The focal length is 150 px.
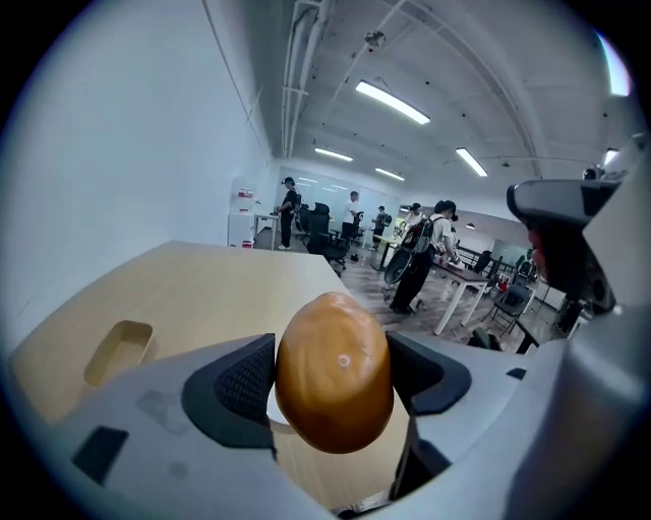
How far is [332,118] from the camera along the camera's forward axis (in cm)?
315.1

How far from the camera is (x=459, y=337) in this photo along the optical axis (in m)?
1.34

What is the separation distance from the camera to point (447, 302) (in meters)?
2.19

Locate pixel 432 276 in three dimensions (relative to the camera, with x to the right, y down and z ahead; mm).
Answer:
(2641, 425, 3389)

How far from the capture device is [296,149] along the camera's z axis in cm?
424.5

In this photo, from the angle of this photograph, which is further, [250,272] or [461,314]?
[461,314]

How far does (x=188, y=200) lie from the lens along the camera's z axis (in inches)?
31.98

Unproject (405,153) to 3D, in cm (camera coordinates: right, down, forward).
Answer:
(257.8, -350.4, 414.9)

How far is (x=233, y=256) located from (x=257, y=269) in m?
0.20

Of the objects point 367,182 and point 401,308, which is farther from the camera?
point 367,182

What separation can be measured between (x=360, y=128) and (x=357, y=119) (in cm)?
46.0

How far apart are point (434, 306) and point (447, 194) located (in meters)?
3.84

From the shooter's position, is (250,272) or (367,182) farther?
(367,182)

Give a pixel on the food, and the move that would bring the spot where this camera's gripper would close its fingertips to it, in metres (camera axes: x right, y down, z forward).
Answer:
(333, 371), offset (-0.005, 0.000, -0.046)

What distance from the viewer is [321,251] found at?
220.5 centimetres

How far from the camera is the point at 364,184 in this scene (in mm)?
4975

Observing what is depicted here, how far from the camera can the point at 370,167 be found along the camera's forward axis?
4.78m

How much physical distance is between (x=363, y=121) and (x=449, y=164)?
9.550 ft
